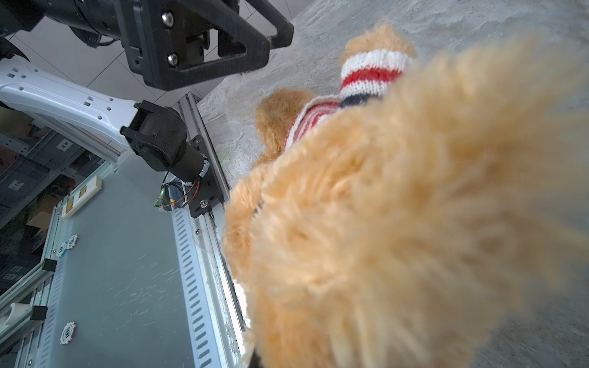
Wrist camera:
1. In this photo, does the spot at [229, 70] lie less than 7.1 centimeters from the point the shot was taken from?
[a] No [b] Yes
[a]
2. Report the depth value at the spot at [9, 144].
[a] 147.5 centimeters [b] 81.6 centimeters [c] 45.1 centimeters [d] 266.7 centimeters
[a]
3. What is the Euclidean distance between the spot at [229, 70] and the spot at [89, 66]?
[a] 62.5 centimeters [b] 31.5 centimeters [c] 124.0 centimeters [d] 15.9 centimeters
[a]
